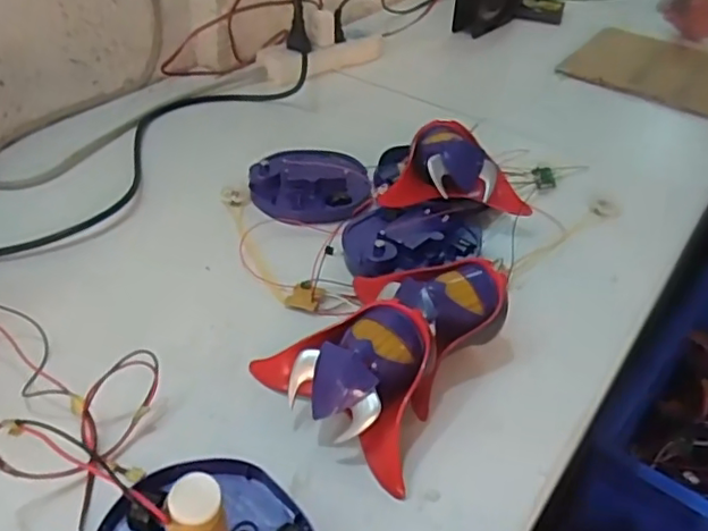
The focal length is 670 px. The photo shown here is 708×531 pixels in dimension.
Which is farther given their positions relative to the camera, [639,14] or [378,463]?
[639,14]

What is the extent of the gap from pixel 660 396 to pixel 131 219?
26.42 inches

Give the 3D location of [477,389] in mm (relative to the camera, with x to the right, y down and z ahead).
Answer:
(83, 84, 452)

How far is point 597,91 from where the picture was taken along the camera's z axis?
853mm

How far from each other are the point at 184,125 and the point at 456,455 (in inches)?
18.40

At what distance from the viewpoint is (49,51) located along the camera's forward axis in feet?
2.190

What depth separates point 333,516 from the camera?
37.0cm

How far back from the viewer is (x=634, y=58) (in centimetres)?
91.1

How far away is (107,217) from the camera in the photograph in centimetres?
56.6

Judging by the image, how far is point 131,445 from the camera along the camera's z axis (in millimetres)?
397

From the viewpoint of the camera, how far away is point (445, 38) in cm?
94.9

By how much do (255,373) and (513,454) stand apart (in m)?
0.174

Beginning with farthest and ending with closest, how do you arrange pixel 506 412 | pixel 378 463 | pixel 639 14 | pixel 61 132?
1. pixel 639 14
2. pixel 61 132
3. pixel 506 412
4. pixel 378 463

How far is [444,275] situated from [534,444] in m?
0.126

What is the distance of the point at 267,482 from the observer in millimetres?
357

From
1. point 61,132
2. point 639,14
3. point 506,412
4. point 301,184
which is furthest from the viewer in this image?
point 639,14

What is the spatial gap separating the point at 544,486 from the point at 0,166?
644mm

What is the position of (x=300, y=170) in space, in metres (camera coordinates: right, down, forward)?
(-0.048, -0.085, 0.599)

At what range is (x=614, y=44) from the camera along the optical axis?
92.6cm

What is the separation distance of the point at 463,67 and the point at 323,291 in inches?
20.72

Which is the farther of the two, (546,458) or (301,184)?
(301,184)

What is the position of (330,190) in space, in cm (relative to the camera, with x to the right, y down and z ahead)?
(-2.1, -6.7, 59.2)

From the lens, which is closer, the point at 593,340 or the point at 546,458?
the point at 546,458
